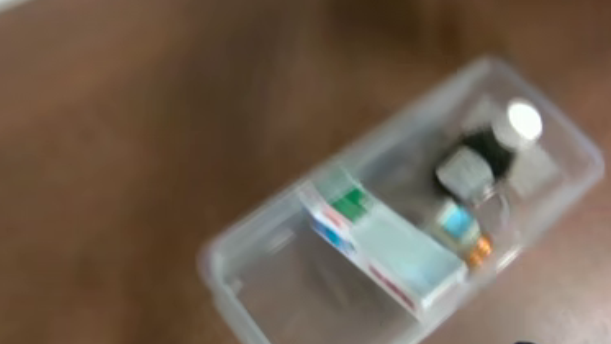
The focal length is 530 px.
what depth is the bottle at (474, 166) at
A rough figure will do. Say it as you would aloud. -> Forty-six centimetres.
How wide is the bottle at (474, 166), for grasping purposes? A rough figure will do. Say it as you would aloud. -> Four centimetres.
